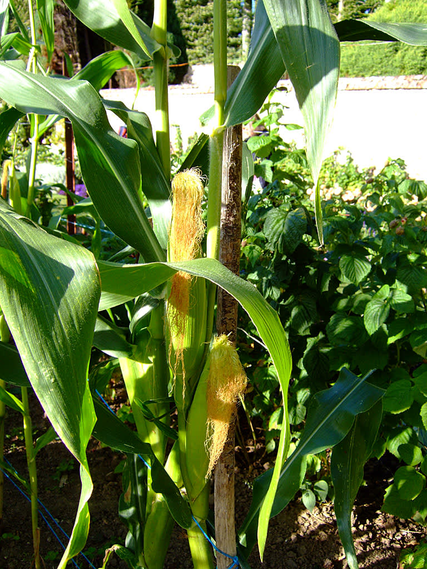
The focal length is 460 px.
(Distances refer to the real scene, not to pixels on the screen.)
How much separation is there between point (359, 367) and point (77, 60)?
656cm

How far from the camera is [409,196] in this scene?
1341 millimetres

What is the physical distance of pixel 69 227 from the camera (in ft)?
6.10

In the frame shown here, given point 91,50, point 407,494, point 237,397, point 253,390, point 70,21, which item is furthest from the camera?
point 91,50

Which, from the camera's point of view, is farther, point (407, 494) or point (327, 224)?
point (327, 224)

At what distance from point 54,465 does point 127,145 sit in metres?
1.33

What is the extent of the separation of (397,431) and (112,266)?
3.00ft

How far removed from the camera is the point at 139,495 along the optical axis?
3.38ft

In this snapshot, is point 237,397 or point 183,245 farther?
point 237,397

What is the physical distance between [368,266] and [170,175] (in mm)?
574

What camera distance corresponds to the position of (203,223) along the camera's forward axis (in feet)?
2.33

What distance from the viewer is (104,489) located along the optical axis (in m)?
1.51

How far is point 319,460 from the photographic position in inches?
51.3

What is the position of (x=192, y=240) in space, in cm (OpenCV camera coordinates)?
(-3, -6, 67)

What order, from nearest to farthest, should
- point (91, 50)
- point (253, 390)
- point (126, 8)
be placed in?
1. point (126, 8)
2. point (253, 390)
3. point (91, 50)

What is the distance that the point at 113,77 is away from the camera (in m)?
9.37

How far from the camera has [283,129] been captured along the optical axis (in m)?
5.51

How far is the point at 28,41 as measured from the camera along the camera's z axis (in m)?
1.02

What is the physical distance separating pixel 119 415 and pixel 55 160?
4.88 metres

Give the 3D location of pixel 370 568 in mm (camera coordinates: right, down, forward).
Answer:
(402, 729, 1191)

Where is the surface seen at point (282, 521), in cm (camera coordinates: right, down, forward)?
(20, 70, 137)

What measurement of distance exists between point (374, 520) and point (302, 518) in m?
0.21

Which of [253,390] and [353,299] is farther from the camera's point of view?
[253,390]
